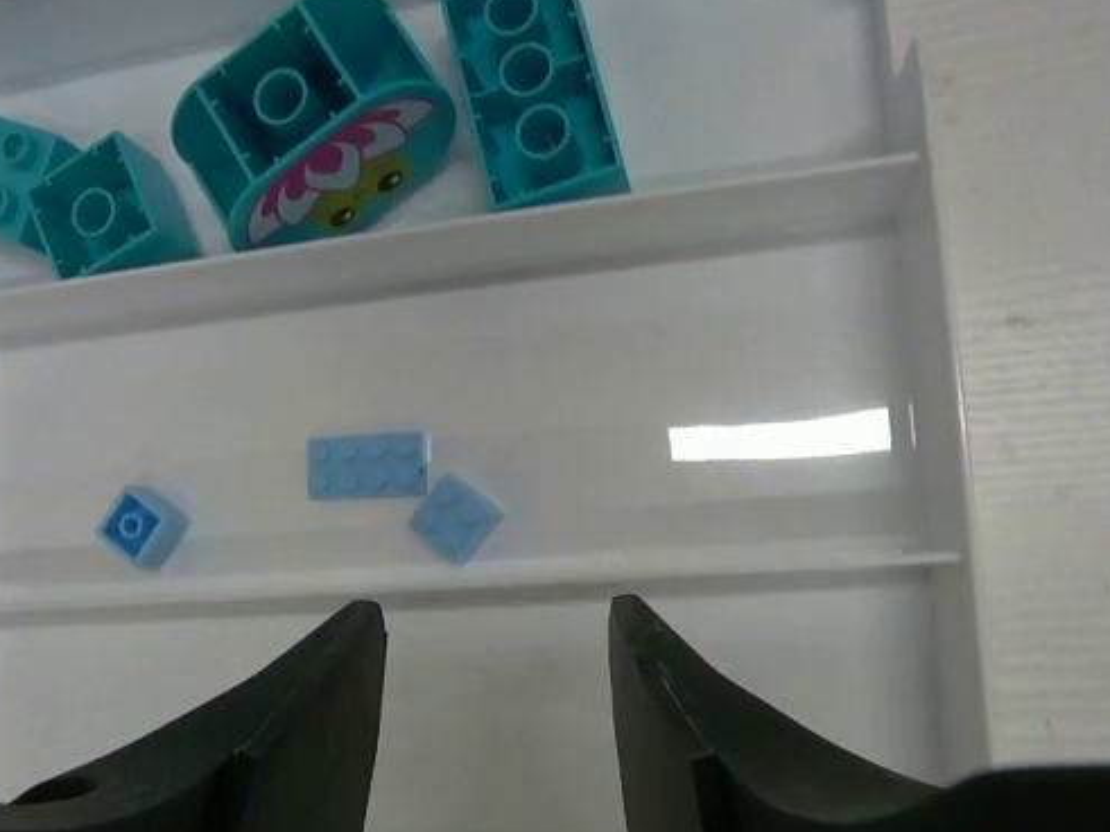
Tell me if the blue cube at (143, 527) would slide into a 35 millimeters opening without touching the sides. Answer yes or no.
yes
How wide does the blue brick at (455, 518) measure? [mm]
17 millimeters
